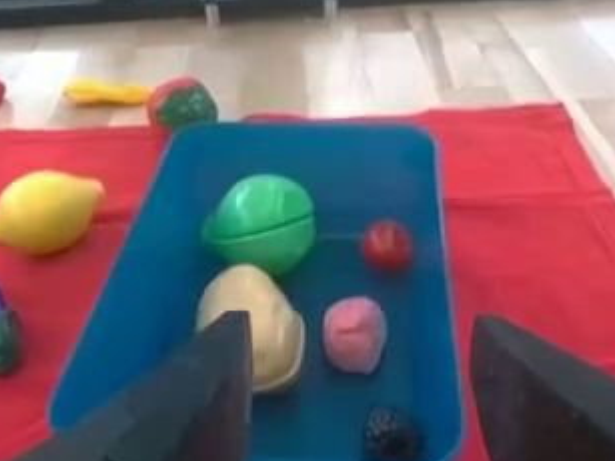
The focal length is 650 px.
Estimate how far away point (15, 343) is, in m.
0.285
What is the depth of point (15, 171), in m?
0.414
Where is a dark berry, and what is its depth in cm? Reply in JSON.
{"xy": [389, 433], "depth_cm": 24.1}
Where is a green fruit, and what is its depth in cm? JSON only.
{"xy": [259, 221], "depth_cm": 29.9}
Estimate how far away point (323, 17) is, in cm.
58.0
